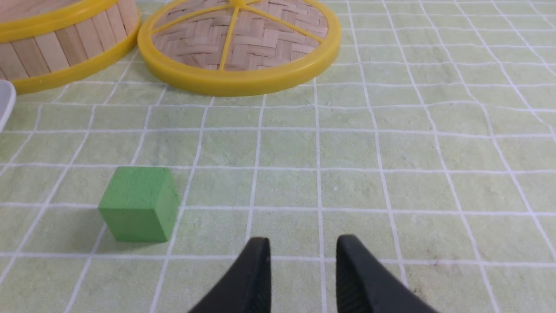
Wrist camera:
Width of the green cube near (140, 202) please. Answer: 5.0 centimetres.
Checking: how far is the green cube near (140, 202) from my camera right now? Answer: 23.2 centimetres.
